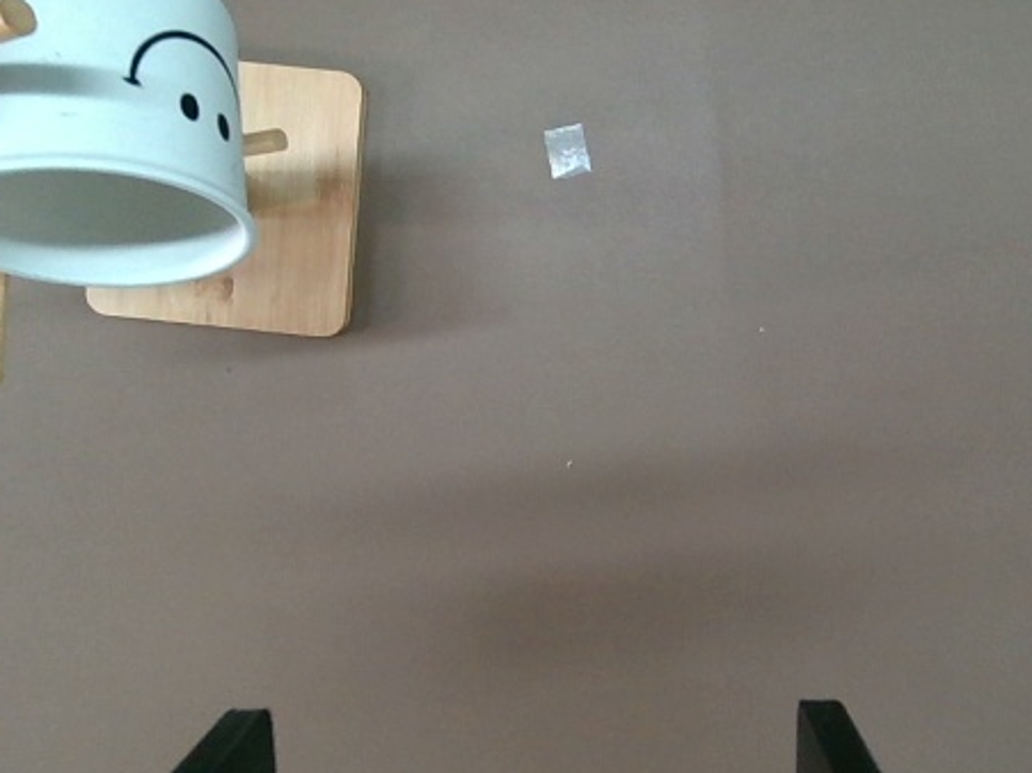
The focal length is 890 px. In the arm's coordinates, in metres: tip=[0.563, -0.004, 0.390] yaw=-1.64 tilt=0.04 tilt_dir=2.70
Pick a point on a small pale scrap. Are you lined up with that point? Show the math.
Small pale scrap: pixel (568, 152)
Going straight down, the gripper lands at: (590, 411)
Error right in the picture ≈ -0.010 m
Error up in the picture ≈ 0.160 m
Picture right, in the arm's axes = (cos(yaw), sin(yaw)) = (cos(-1.64), sin(-1.64)) = (-0.069, -0.998)
Picture up, in the arm's axes = (-sin(yaw), cos(yaw)) = (0.998, -0.069)
Move = error right · picture right + error up · picture up = -0.010 · (-0.069, -0.998) + 0.160 · (0.998, -0.069) = (0.160, -0.001) m
New position = tip + move = (0.563, -0.004) + (0.160, -0.001) = (0.723, -0.005) m
Distance to move = √(0.160² + (-0.001)²) = 0.160 m
Lined up (within 0.02 m)? 0.160 ≥ 0.02, so no
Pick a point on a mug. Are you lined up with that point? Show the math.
Mug: pixel (83, 138)
Going straight down, the gripper lands at: (590, 411)
Error right in the picture ≈ -0.136 m
Error up in the picture ≈ 0.125 m
Picture right, in the arm's axes = (cos(yaw), sin(yaw)) = (cos(-1.64), sin(-1.64)) = (-0.069, -0.998)
Picture up, in the arm's axes = (-sin(yaw), cos(yaw)) = (0.998, -0.069)
Move = error right · picture right + error up · picture up = -0.136 · (-0.069, -0.998) + 0.125 · (0.998, -0.069) = (0.134, 0.127) m
New position = tip + move = (0.563, -0.004) + (0.134, 0.127) = (0.697, 0.123) m
Distance to move = √(0.134² + 0.127²) = 0.185 m
Lined up (within 0.02 m)? 0.185 ≥ 0.02, so no
